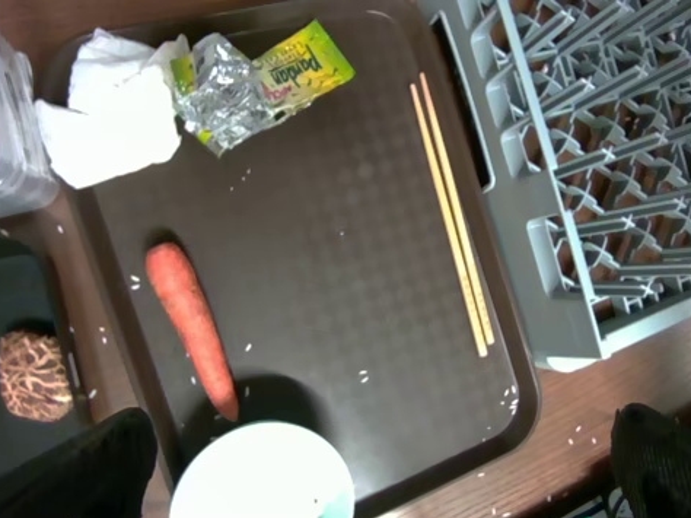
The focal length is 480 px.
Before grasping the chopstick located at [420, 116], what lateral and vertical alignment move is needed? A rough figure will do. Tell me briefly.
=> Shift it 31 mm right and 8 mm up.
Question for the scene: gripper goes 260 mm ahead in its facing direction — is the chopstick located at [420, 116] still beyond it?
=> yep
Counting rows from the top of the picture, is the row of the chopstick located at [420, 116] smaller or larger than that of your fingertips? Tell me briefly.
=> The row number is smaller for the chopstick located at [420, 116].
